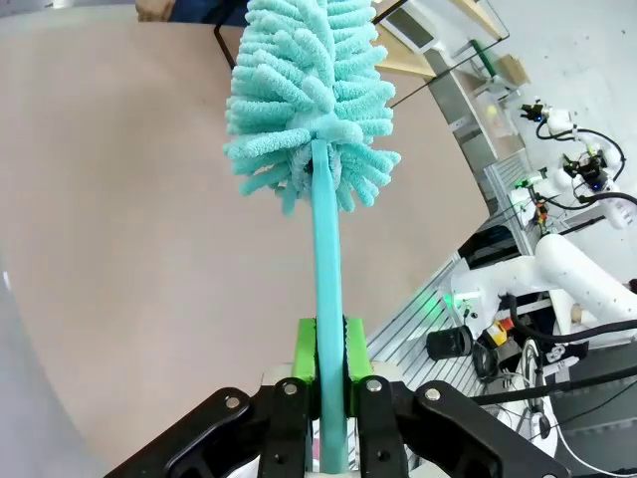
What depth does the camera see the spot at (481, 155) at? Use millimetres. 1853
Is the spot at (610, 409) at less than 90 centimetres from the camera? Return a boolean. false
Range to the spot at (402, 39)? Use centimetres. 62.2
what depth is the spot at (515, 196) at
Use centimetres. 189.4
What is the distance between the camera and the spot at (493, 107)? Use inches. 79.3
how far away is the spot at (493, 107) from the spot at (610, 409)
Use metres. 2.819
